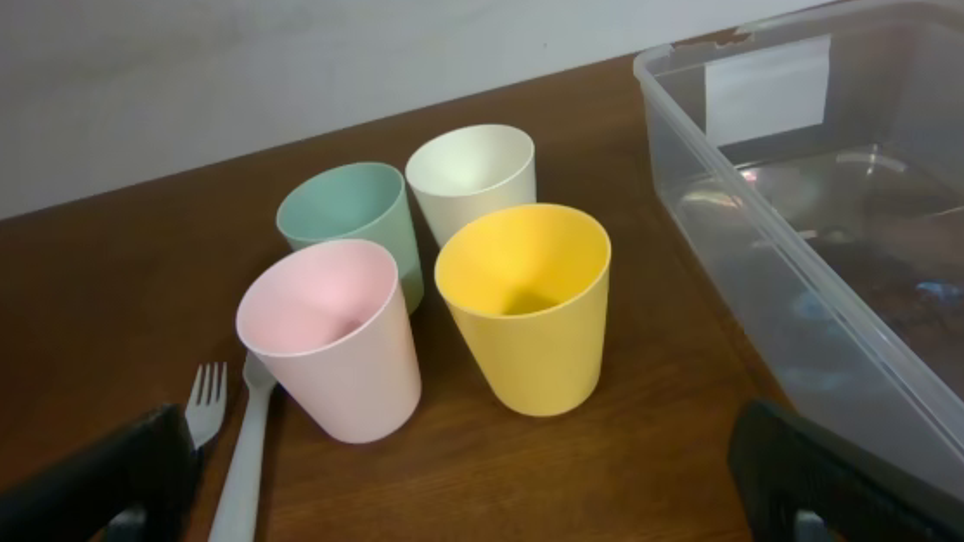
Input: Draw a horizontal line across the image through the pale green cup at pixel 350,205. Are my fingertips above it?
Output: No.
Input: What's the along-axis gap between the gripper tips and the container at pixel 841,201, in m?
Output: About 0.258 meters, forward only.
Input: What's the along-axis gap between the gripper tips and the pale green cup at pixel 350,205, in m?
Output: About 0.266 meters, forward only.
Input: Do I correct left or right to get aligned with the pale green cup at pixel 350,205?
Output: Left, that's it.
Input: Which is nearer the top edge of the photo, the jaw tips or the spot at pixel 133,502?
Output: The jaw tips are closer to the top edge than the spot at pixel 133,502.
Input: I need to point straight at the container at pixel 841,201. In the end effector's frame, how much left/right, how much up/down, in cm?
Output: To center the container at pixel 841,201 on the tool axis, the gripper moves 23.7 centimeters right and 6.7 centimeters down.
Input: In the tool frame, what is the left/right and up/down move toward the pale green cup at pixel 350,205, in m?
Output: To line the gripper up with the pale green cup at pixel 350,205 in its own frame, it should move 0.078 meters left and 0.074 meters down.
